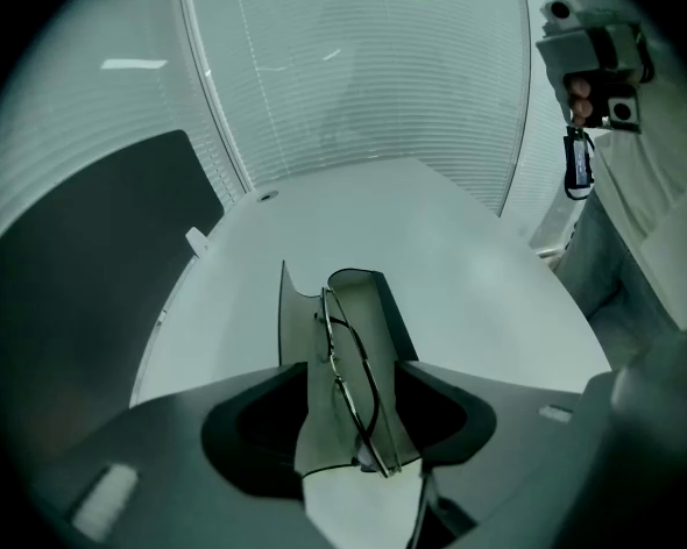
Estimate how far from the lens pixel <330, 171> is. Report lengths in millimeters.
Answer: 508 mm
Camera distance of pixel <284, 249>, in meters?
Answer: 0.266 m
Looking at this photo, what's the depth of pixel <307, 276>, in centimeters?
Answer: 21.7 cm
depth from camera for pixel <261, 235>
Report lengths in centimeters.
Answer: 31.1 cm
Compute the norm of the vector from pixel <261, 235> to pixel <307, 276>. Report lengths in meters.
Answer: 0.162 m
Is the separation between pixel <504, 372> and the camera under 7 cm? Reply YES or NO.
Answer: NO
